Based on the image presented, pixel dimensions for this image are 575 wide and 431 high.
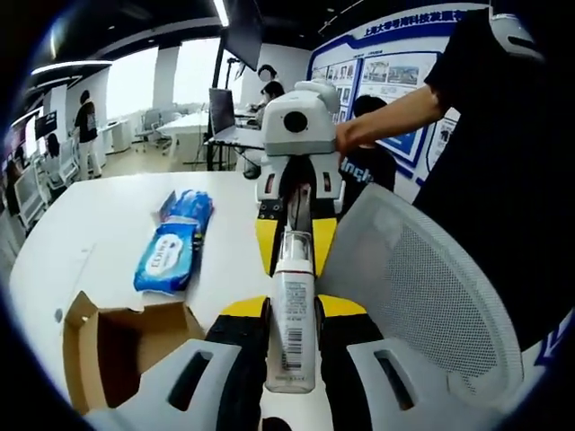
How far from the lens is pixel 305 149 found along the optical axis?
0.194m

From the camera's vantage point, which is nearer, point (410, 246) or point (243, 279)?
point (410, 246)

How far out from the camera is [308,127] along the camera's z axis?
17.2 cm

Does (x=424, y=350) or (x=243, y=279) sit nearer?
(x=424, y=350)

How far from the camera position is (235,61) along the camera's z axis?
4.278 feet

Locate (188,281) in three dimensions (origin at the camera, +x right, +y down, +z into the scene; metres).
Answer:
(-0.205, 0.131, 0.307)

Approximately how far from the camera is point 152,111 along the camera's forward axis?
2.848 m

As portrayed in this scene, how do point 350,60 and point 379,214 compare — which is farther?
point 350,60

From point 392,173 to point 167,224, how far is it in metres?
1.134

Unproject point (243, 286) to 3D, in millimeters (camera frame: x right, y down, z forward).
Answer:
(-97, 137, 328)

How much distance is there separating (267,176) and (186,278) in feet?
0.889

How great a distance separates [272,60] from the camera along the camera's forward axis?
3260 millimetres

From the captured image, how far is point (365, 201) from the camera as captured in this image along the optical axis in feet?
1.092

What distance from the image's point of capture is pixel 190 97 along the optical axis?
3320 millimetres

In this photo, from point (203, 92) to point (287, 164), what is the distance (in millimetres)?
4689

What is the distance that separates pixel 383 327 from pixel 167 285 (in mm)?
351

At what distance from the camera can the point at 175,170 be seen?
2.321 meters
